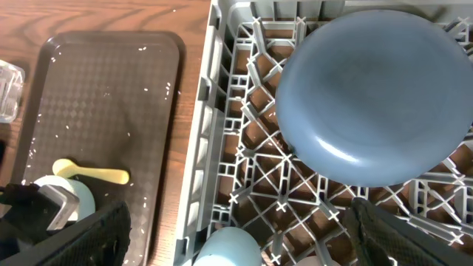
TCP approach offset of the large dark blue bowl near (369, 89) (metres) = 0.157
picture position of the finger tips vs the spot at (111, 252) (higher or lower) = higher
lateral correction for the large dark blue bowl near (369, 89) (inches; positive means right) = 5.1
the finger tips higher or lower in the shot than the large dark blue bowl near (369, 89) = lower
